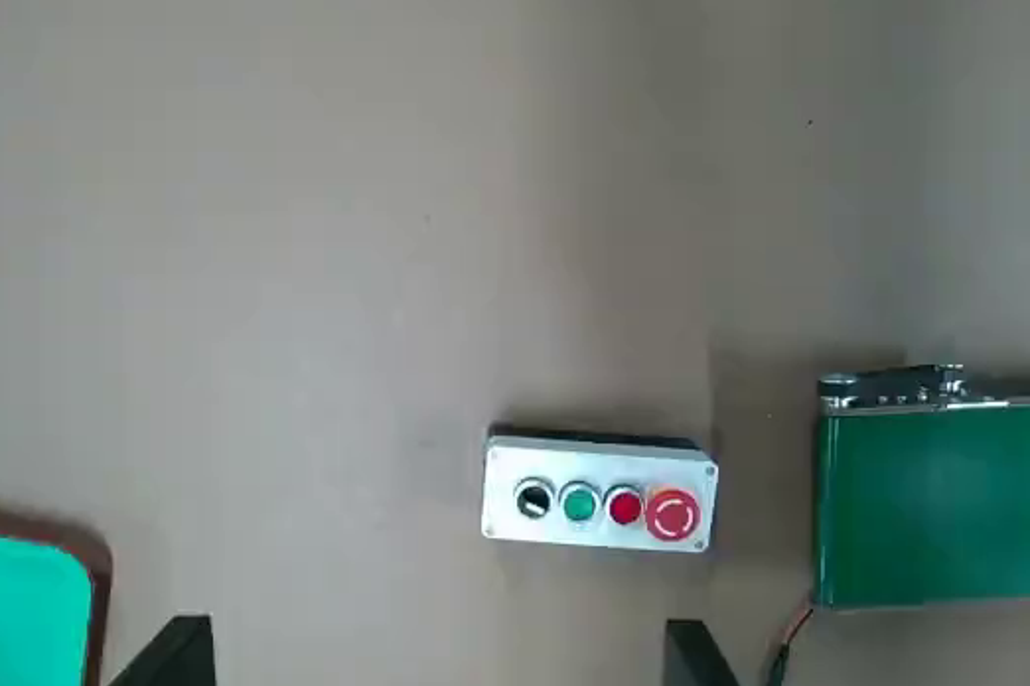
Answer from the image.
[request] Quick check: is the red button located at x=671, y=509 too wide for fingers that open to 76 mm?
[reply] Nope
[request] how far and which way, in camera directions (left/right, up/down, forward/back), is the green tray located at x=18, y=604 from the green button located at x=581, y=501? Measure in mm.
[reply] Left by 455 mm / down by 98 mm / forward by 75 mm
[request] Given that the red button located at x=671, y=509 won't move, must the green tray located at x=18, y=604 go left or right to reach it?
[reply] Right
